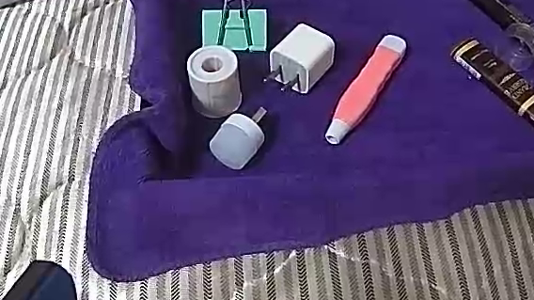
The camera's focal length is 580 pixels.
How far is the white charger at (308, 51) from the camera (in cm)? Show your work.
Physical size ≈ 3.9 cm
Endpoints: (278, 82), (325, 34)
Apparent size = sqrt((325 - 278)^2 + (82 - 34)^2) = 67 px
Depth = focal length * physical size / apparent size = 580 * 3.9 / 67 = 33.8 cm
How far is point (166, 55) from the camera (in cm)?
32.6
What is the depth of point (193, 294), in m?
0.264
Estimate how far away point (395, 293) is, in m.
0.270
